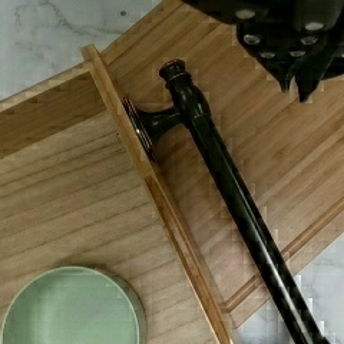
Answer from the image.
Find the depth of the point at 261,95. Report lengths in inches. It's about 17.2 in away.
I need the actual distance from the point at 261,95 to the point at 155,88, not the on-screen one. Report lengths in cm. roughly 10.7 cm
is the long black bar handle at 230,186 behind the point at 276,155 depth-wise no
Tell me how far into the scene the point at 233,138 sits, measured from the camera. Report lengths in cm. I'd say 43.5 cm.
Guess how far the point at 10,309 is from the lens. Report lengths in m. 0.364 m or so.
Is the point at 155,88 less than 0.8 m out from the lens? yes
